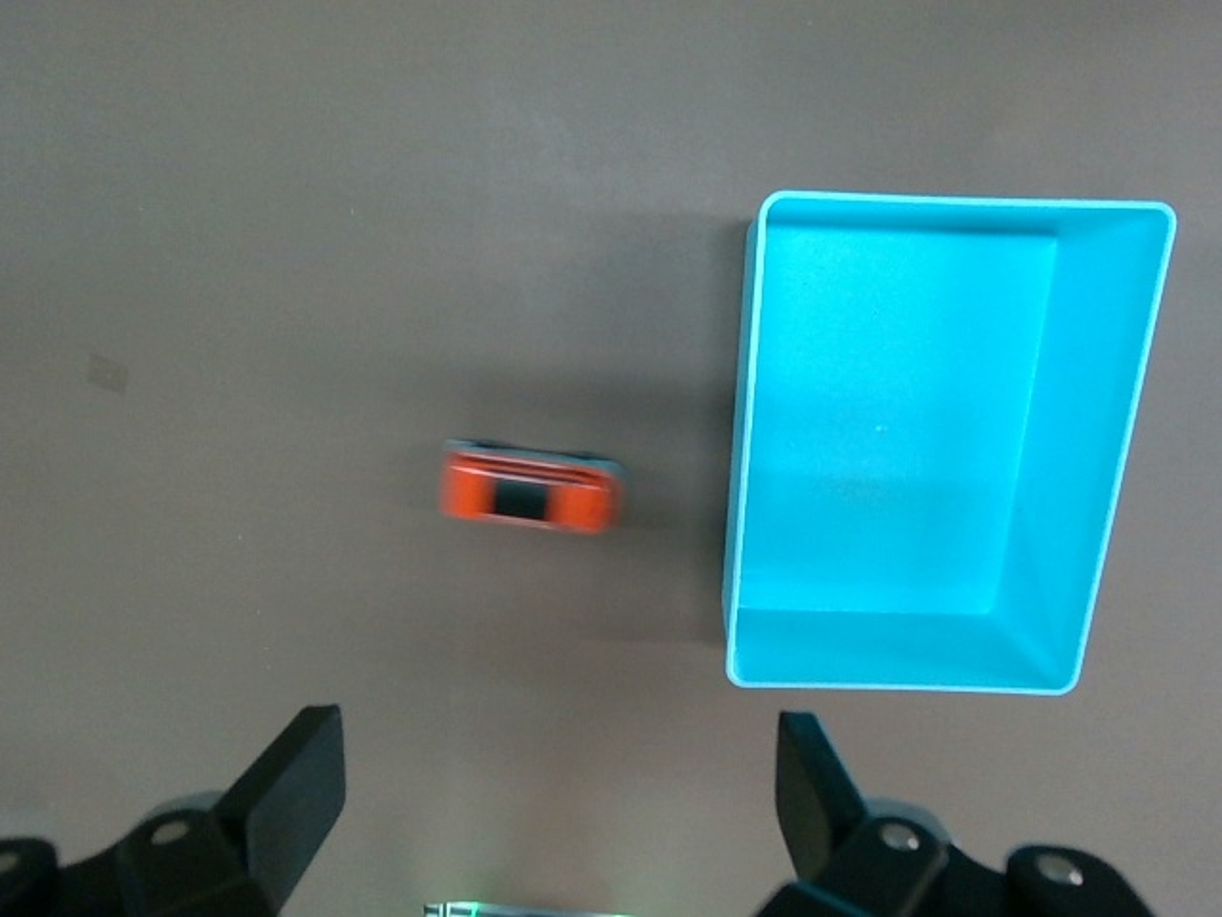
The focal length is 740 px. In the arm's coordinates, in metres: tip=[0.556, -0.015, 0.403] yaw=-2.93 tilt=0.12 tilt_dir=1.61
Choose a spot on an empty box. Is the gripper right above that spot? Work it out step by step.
Empty box: pixel (739, 444)
Where the gripper would land: (606, 417)
Error right in the image ≈ 0.090 m
Error up in the image ≈ -0.008 m
Image right, in the arm's axes = (cos(yaw), sin(yaw)) = (cos(-2.93), sin(-2.93)) = (-0.978, -0.210)
Image up, in the arm's axes = (-sin(yaw), cos(yaw)) = (0.210, -0.978)
Move = error right * image right + error up * image up = 0.090 * (-0.978, -0.210) + (-0.008) * (0.210, -0.978) = (-0.090, -0.011) m
New position = tip + move = (0.556, -0.015) + (-0.090, -0.011) = (0.466, -0.026) m
Distance to move = sqrt((-0.090)^2 + (-0.011)^2) = 0.091 m
Lined up (within 0.02 m)? 0.091 >= 0.02, so no
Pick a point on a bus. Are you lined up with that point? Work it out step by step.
Bus: pixel (531, 491)
Where the gripper would land: (606, 417)
Error right in the image ≈ -0.054 m
Error up in the image ≈ -0.047 m
Image right, in the arm's axes = (cos(yaw), sin(yaw)) = (cos(-2.93), sin(-2.93)) = (-0.978, -0.210)
Image up, in the arm's axes = (-sin(yaw), cos(yaw)) = (0.210, -0.978)
Move = error right * image right + error up * image up = -0.054 * (-0.978, -0.210) + (-0.047) * (0.210, -0.978) = (0.043, 0.057) m
New position = tip + move = (0.556, -0.015) + (0.043, 0.057) = (0.599, 0.042) m
Distance to move = sqrt(0.043^2 + 0.057^2) = 0.071 m
Lined up (within 0.02 m)? 0.071 >= 0.02, so no
